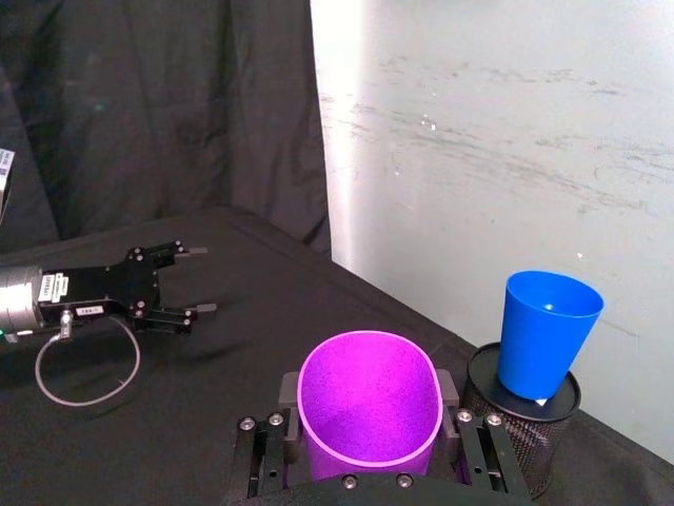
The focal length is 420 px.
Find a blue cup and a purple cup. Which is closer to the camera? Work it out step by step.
Blue cup: at (543, 357), depth ≈ 28.3 cm
Purple cup: at (369, 387), depth ≈ 17.0 cm
Depths: 17.0 < 28.3
Closer: purple cup
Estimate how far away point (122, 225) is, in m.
0.82
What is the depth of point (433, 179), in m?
0.83
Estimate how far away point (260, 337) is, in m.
0.51
